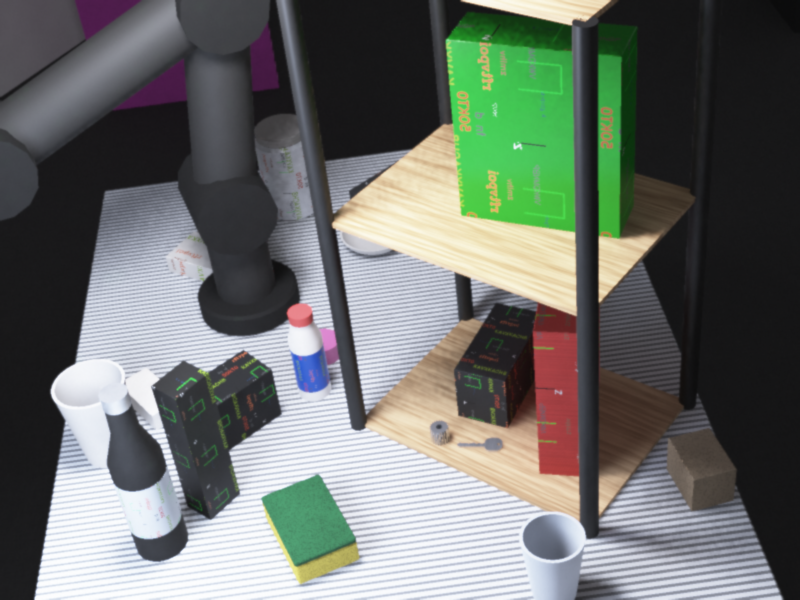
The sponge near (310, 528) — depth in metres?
Roughly 1.4 m.

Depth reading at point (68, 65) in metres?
Roughly 1.4 m.

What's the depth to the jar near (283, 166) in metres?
Roughly 1.8 m.

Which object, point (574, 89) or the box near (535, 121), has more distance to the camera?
The box near (535, 121).

